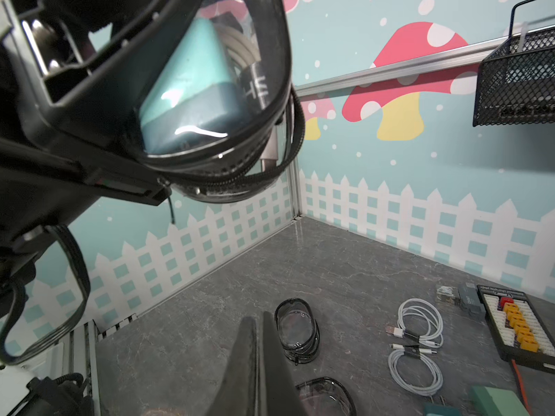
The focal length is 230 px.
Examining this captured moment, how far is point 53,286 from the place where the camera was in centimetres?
48.6

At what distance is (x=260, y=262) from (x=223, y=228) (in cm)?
17.2

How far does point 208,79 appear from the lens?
79 millimetres

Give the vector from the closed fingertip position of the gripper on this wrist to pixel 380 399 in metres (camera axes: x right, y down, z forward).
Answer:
(0.159, 0.215, 0.274)

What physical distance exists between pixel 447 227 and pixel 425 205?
0.065 metres

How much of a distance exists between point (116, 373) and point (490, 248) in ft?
2.677

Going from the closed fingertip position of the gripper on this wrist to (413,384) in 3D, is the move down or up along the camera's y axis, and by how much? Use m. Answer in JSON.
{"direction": "down", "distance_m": 0.202}

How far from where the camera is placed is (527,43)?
1.309 feet

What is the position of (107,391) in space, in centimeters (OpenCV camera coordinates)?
(-31.2, 31.3, 40.1)

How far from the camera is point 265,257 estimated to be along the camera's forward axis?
2.322 feet

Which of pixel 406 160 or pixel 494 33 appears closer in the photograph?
pixel 494 33

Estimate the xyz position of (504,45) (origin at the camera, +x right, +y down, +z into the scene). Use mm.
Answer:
(351, -237, 398)

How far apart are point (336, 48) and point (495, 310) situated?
64.9cm

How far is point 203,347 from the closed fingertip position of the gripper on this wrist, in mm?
448

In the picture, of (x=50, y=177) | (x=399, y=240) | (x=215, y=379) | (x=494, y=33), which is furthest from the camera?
(x=399, y=240)

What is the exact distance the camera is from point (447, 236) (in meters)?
0.616

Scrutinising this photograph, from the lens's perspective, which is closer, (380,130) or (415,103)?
(415,103)

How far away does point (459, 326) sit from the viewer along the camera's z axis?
1.517 ft

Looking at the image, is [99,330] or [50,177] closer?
[50,177]

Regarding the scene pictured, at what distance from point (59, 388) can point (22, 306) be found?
23.3 centimetres

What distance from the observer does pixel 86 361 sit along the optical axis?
0.457 m

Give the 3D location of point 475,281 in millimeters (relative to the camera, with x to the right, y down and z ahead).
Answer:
(413, 144, 544)

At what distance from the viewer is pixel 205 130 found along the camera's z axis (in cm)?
7.8

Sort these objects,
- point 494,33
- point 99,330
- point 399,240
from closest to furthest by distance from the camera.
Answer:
point 494,33 < point 99,330 < point 399,240

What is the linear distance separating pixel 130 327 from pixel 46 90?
0.610 metres

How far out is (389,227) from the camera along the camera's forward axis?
0.721 meters

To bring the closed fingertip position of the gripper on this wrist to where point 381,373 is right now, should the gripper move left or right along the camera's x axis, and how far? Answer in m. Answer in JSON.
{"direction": "right", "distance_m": 0.173}
